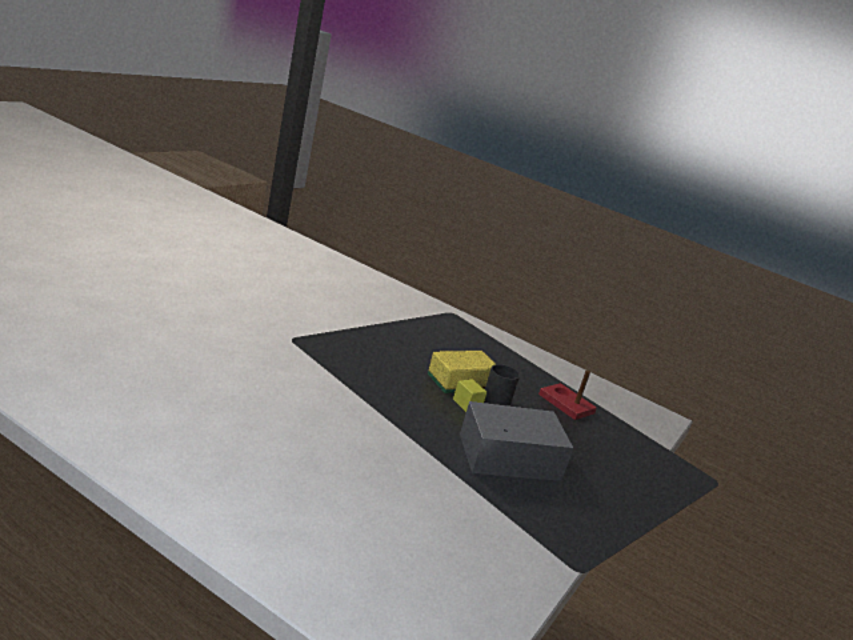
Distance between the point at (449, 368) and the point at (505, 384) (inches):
3
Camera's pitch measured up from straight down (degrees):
67
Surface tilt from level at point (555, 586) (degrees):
0
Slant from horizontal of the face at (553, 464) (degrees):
90
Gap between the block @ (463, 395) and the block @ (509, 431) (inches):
2
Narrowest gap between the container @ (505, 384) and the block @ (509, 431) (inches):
3
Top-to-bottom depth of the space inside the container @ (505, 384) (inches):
2
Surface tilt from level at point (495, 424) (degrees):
0
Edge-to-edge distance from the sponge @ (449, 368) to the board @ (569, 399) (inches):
3
